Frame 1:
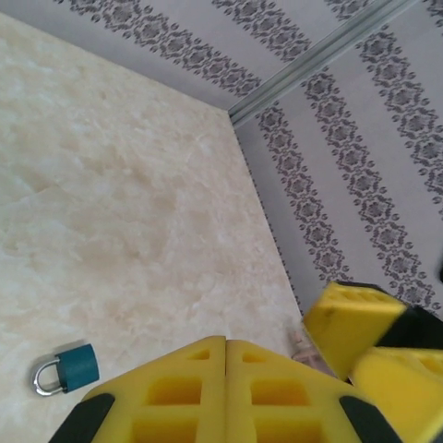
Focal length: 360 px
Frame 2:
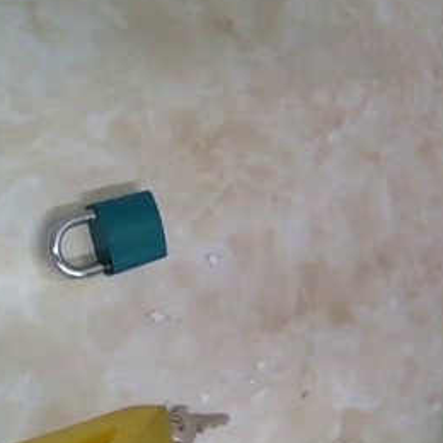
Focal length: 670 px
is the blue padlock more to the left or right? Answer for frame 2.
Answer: left
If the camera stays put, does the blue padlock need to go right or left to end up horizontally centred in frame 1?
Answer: right
